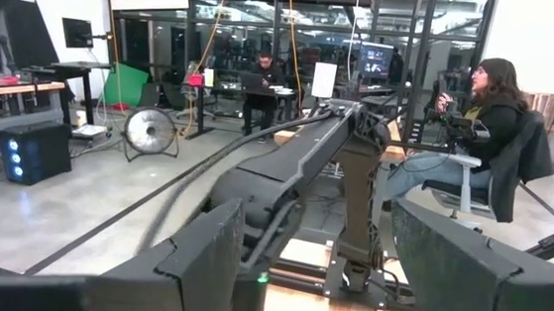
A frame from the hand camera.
estimated depth of the seated person at column 505, row 131 = 1.64 metres.
estimated depth of point column 430, row 163 = 1.84 metres.
more distant of point column 40, row 197 / point column 209, row 86 = Point column 209, row 86.
point column 140, row 6 camera depth = 4.92 metres.
